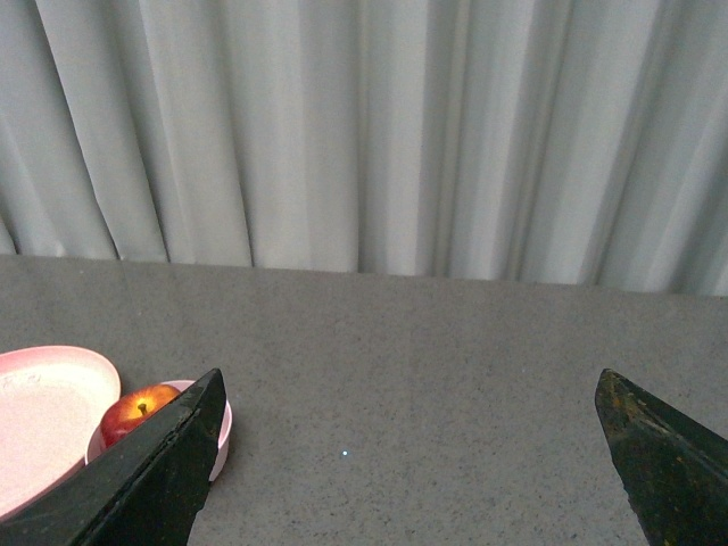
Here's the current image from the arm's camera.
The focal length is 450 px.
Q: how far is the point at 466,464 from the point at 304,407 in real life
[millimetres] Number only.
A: 175
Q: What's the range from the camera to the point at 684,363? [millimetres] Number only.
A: 543
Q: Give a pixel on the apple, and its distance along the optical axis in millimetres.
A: 134,413, 362 millimetres
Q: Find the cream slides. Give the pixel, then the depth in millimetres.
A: No cream slides in this image.
